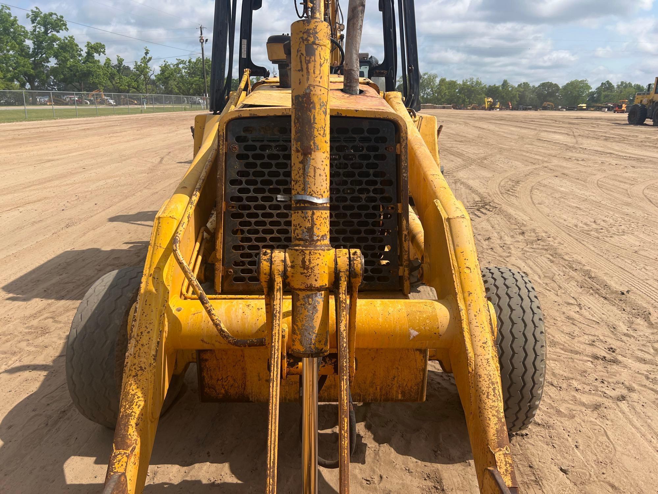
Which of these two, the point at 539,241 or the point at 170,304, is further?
the point at 539,241

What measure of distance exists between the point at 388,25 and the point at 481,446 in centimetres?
386

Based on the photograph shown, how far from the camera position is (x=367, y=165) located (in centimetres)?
279

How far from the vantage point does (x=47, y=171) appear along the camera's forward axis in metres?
11.3

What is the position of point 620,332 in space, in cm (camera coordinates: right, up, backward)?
(250, -73, -428)

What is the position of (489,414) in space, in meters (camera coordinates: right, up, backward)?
(0.65, -0.67, -2.01)

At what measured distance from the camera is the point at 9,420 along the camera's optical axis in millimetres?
3098

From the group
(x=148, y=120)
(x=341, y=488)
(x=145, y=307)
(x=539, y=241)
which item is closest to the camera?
(x=341, y=488)

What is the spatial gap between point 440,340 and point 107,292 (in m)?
1.88

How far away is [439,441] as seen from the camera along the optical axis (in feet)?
9.53

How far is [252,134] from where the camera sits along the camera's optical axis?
2738mm

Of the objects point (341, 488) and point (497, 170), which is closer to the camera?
point (341, 488)

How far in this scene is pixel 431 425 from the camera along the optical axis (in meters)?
3.05

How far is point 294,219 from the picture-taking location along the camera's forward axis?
5.74ft

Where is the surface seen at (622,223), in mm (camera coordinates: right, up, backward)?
(4518, 362, -7676)

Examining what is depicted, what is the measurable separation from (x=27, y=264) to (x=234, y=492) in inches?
180

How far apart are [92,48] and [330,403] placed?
69.6 metres

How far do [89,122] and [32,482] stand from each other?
2614 cm

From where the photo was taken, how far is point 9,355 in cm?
383

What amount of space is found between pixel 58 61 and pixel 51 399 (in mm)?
66271

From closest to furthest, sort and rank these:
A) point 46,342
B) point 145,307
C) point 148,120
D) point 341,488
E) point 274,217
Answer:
point 341,488, point 145,307, point 274,217, point 46,342, point 148,120

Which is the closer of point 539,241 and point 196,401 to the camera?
point 196,401

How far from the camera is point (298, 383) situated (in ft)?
8.32
